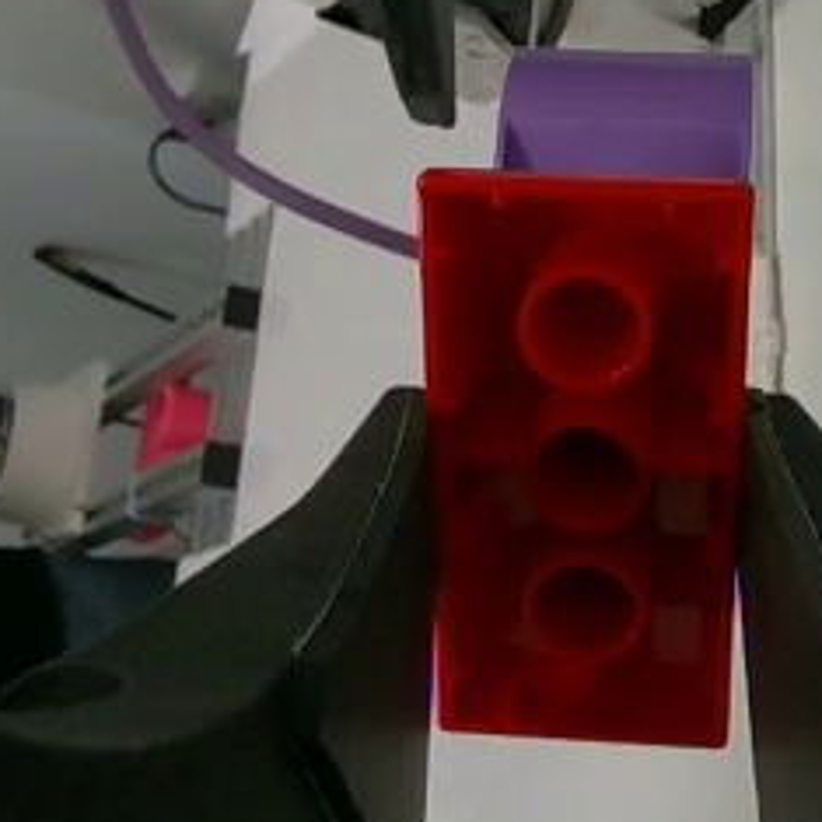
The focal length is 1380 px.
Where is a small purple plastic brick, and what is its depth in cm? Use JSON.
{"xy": [582, 113], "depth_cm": 16.9}
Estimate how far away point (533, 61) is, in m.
0.176
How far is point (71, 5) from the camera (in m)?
1.298
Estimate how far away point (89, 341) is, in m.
2.081
